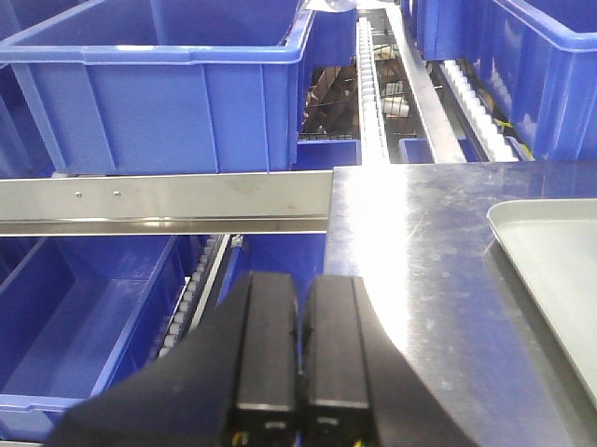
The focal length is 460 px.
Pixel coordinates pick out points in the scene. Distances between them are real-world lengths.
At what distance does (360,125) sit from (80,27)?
1.467 ft

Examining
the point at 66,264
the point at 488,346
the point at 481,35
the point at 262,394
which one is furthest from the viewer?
the point at 66,264

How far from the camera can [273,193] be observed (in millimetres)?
599

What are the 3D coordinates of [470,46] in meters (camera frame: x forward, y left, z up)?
(0.856, -0.337, 0.288)

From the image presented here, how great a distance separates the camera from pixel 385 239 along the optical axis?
401 millimetres

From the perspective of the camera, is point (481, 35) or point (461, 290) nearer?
point (461, 290)

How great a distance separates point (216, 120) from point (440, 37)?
1.792 feet

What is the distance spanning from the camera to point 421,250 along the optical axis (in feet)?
1.26

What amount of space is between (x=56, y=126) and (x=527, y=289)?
1.757 ft

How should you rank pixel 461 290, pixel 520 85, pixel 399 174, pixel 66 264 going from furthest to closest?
pixel 66 264
pixel 520 85
pixel 399 174
pixel 461 290

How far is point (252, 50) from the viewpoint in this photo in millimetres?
490

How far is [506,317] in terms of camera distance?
0.998 ft

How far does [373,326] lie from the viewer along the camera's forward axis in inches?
3.81

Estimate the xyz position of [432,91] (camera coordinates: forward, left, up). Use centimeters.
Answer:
(74.5, -23.3, 17.8)

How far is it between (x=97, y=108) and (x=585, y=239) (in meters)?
0.51

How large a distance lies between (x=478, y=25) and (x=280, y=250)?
0.67 meters

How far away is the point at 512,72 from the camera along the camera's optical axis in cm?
63.1

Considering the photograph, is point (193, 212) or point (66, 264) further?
point (66, 264)

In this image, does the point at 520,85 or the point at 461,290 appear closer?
the point at 461,290

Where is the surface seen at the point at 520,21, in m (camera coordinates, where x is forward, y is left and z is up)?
(0.576, -0.289, 0.224)

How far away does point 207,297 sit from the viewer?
1222 mm

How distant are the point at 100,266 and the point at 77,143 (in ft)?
2.60

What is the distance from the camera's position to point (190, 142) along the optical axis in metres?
0.57
